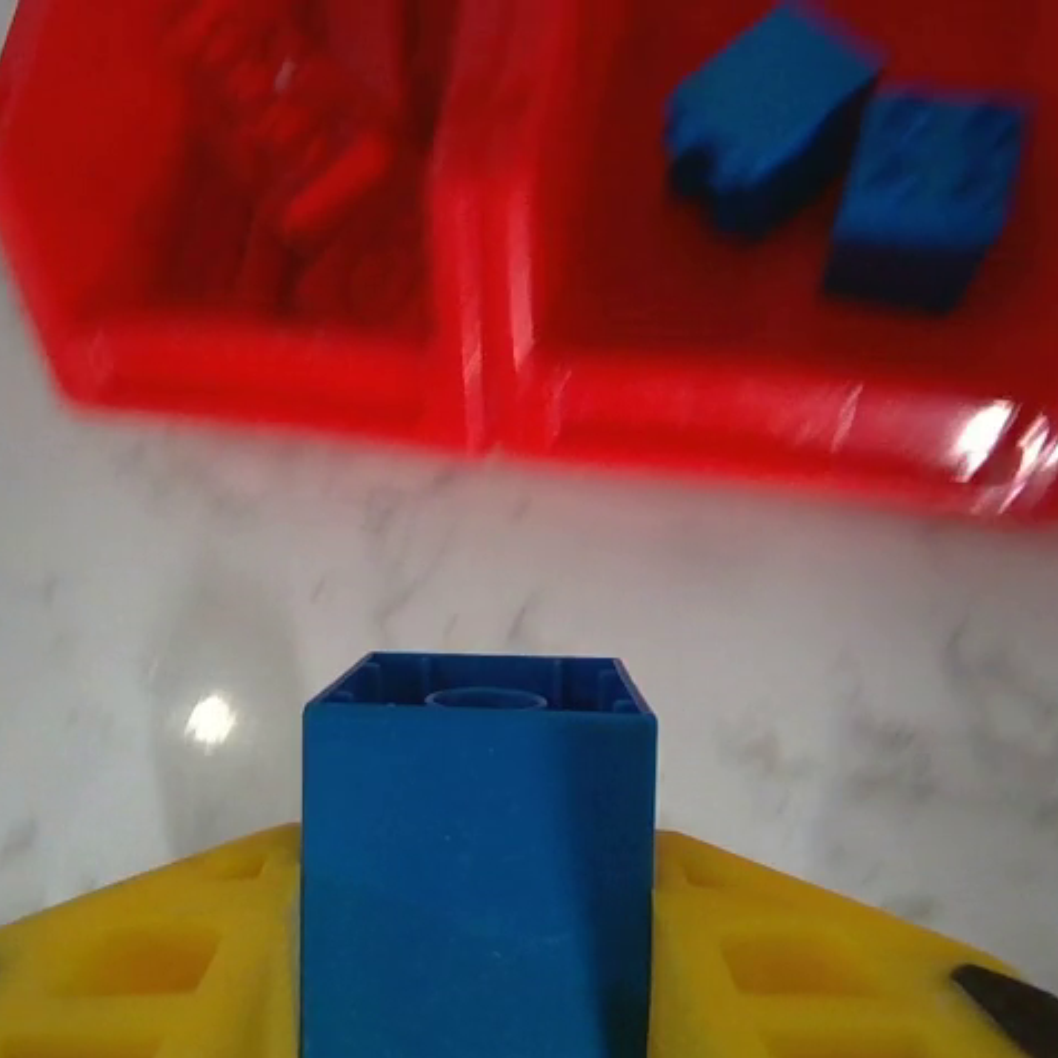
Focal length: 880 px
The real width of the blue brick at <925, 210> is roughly 3.2 centimetres.
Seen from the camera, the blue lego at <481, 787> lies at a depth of 7.6 centimetres.
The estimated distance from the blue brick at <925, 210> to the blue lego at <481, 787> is 16.7 centimetres.
